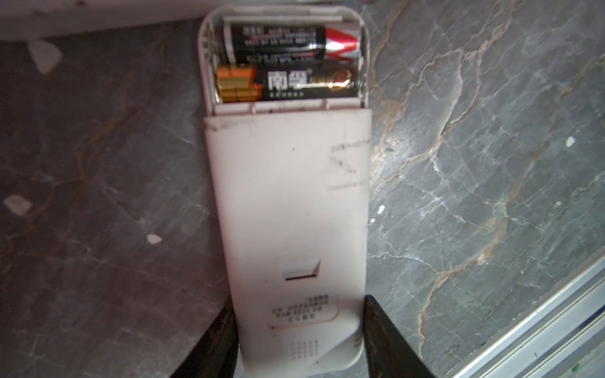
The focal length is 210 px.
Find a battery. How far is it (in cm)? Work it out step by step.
Location: (257, 45)
Opposite edges: (224, 43), (360, 43)
Size in pixels = 360 - 224 = 136 px
Actual size ~ 4.1 cm
Depth = focal length * actual size / size in pixels = 210 * 4.1 / 136 = 6.3 cm
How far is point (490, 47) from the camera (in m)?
0.087
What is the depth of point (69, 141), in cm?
7.2
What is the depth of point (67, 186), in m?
0.075
